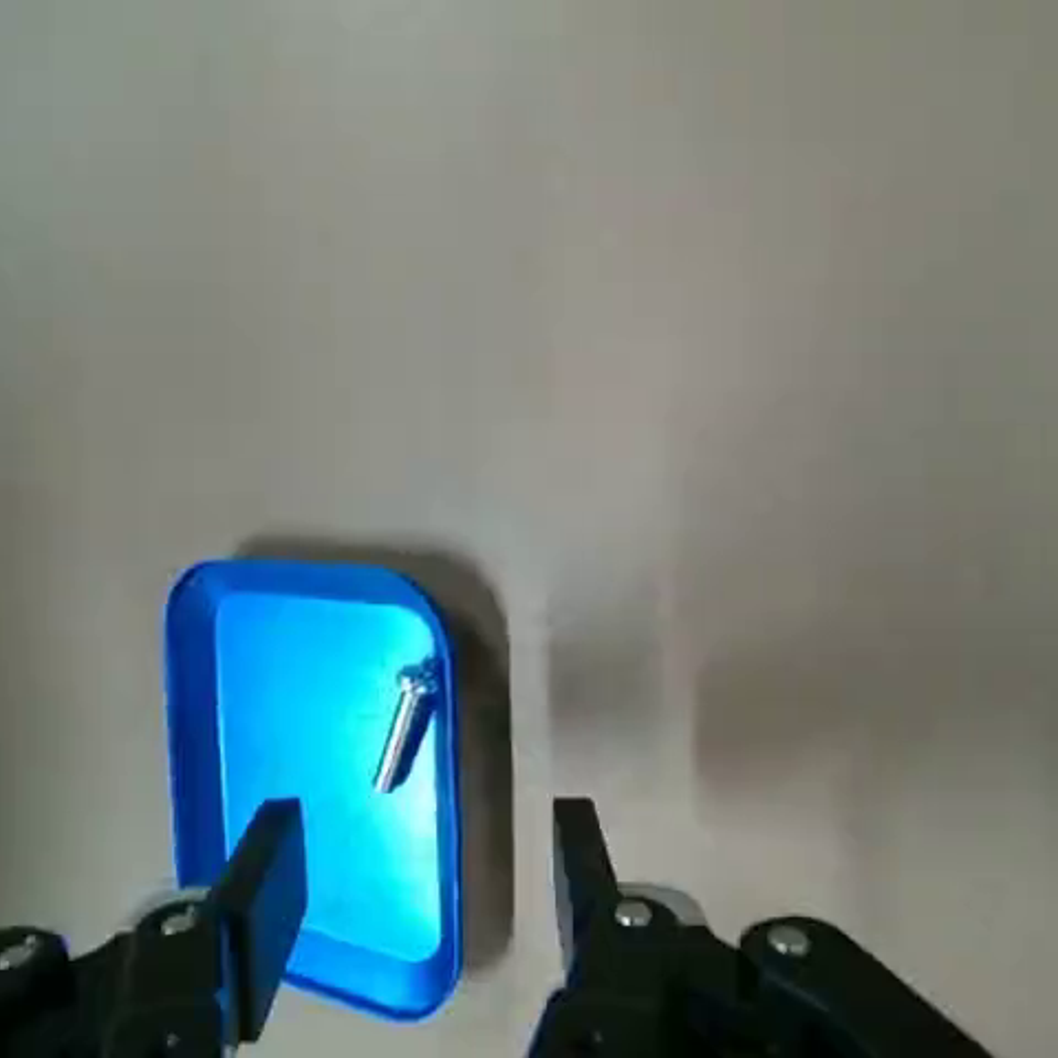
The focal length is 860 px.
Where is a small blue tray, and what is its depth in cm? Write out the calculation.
Location: (287, 651)
Opposite edges: (307, 562), (321, 989)
Span in the image = sqrt((321 - 307)**2 + (989 - 562)**2) = 427 px
True span ~ 10.7 cm
Distance from the camera = focal length * true span / span in the image = 860 * 10.7 / 427 = 21.6 cm
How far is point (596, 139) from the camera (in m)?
0.174
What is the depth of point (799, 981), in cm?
9.3
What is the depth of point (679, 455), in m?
0.172
